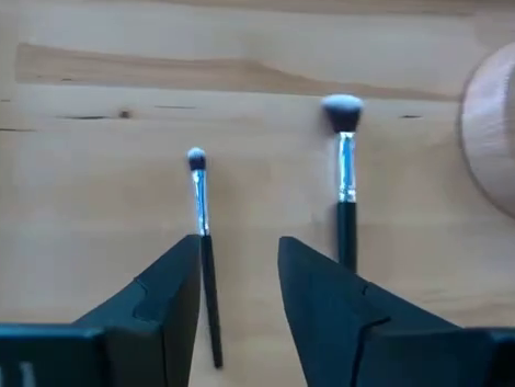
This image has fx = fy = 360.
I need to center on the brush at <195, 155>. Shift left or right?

left

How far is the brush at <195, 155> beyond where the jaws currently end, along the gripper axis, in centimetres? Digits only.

12.7

